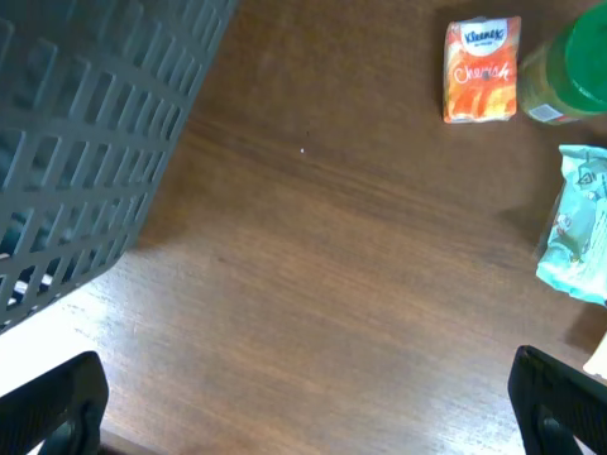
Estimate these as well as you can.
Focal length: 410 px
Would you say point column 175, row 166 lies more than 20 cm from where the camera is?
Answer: Yes.
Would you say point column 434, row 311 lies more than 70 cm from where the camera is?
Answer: No.
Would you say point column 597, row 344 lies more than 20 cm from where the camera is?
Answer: Yes.
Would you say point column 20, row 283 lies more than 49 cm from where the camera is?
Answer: No.
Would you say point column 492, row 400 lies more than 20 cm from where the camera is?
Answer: Yes.
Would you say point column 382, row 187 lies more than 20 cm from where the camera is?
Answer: Yes.
